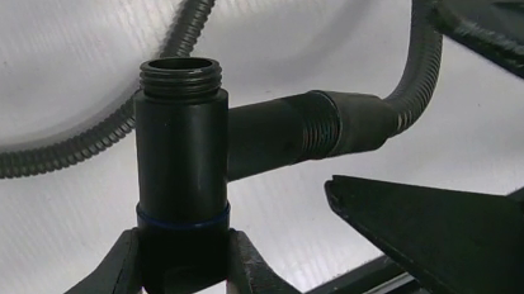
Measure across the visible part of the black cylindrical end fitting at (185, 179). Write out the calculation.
Real size ≈ 2.1 cm
Endpoints: (139, 180), (225, 179)
Size in pixels = √((225 - 139)² + (180 - 179)²) = 86 px
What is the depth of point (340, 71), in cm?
27.6
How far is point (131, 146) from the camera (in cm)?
26.3
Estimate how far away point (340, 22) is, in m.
0.267
